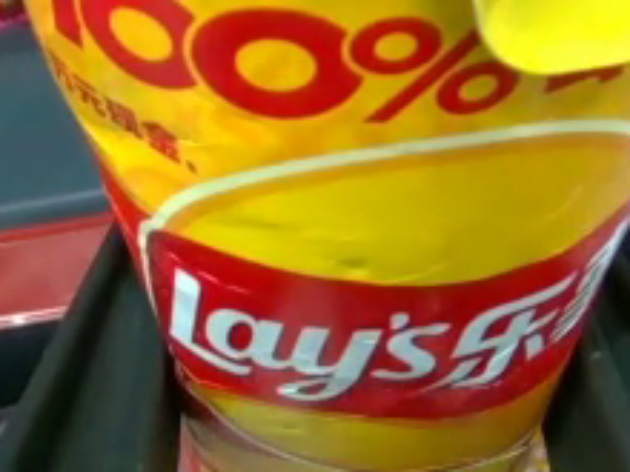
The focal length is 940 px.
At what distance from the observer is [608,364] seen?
0.296 ft

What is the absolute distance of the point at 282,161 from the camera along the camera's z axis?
6.1cm

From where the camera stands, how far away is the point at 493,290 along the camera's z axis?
0.072 metres

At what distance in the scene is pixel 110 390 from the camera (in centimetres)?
8.6

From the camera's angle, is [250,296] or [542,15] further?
[250,296]

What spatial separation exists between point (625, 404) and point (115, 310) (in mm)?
51

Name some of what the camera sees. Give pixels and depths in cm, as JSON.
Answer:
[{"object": "yellow-lidded chip can", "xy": [370, 92], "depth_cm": 5.6}]

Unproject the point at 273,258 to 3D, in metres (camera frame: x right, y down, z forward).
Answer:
(-0.003, 0.002, 0.068)

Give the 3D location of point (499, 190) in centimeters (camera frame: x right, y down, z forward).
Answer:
(1.2, -0.3, 6.3)

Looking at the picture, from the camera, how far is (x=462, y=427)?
0.087 meters

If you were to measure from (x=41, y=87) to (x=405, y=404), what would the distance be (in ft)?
1.324

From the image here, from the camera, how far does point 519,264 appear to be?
0.230ft

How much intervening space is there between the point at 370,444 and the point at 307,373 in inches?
0.49

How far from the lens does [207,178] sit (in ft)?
0.210

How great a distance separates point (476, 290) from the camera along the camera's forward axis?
0.233 ft
